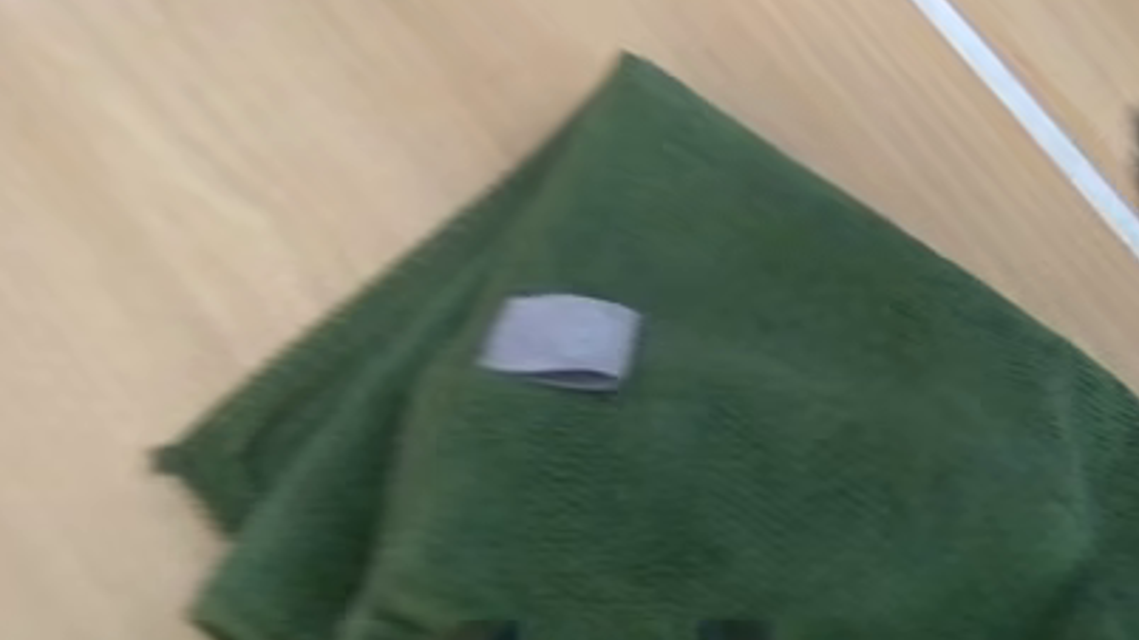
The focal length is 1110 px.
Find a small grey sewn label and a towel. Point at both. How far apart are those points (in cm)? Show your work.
Small grey sewn label: at (553, 338), depth: about 24.6 cm
Towel: at (842, 451), depth: about 25.7 cm
Gap across the image: about 7.1 cm
Depth gap = 25.7 - 24.6 = 1.1 cm
Straight-line distance = sqrt(gap across the image^2 + depth gap^2) = sqrt(7.1^2 + 1.1^2) = 7.2 cm
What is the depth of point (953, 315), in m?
0.288
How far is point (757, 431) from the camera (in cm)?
25.3
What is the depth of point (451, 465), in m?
0.230
